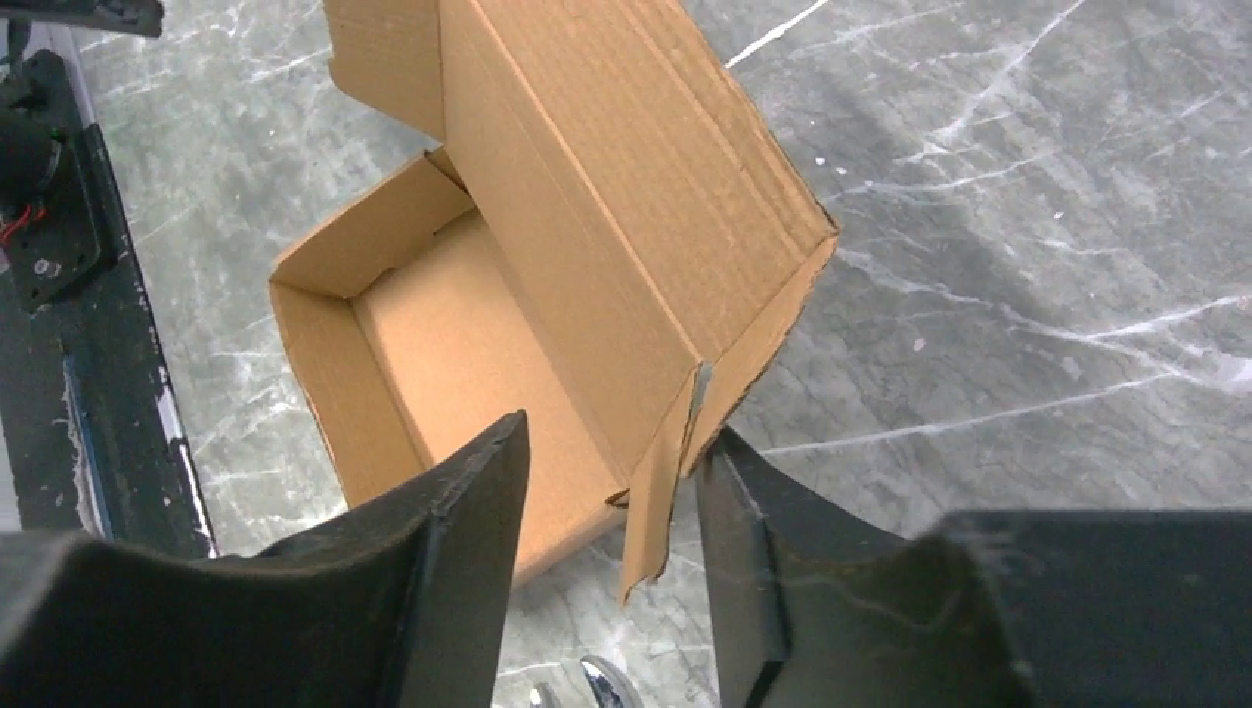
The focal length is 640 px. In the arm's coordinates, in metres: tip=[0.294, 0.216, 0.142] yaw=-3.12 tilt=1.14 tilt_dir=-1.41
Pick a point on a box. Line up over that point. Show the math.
Box: at (567, 273)
Where the gripper would land: (650, 446)
Offset right in the image ≈ -0.029 m
Offset up in the image ≈ 0.057 m
Image right, in the arm's axes = (cos(yaw), sin(yaw)) = (cos(-3.12), sin(-3.12)) = (-1.000, -0.022)
Image up, in the arm's axes = (-sin(yaw), cos(yaw)) = (0.022, -1.000)
Move = offset right × image right + offset up × image up = -0.029 × (-1.000, -0.022) + 0.057 × (0.022, -1.000) = (0.030, -0.056) m
Target = tip + move = (0.294, 0.216) + (0.030, -0.056) = (0.324, 0.160) m
Distance to move = √(0.030² + (-0.056)²) = 0.064 m
Lined up before the move (within 0.02 m)? 0.064 ≥ 0.02, so no
